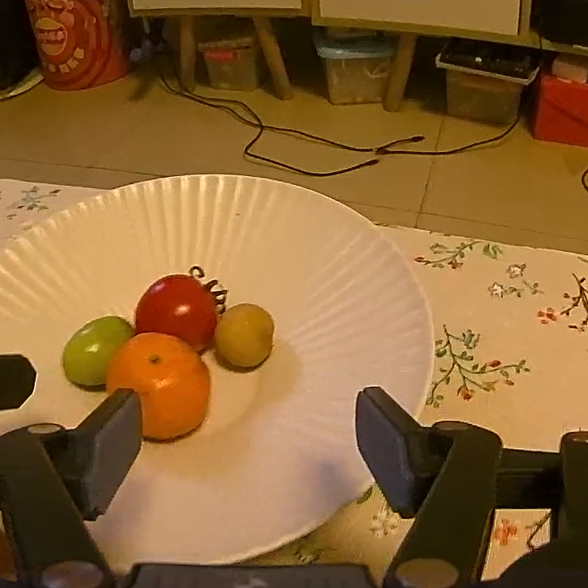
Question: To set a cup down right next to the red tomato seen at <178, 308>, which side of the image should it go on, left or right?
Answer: left

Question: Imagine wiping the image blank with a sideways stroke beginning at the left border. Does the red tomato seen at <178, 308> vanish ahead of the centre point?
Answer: yes

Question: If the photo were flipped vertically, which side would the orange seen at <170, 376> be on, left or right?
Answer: left

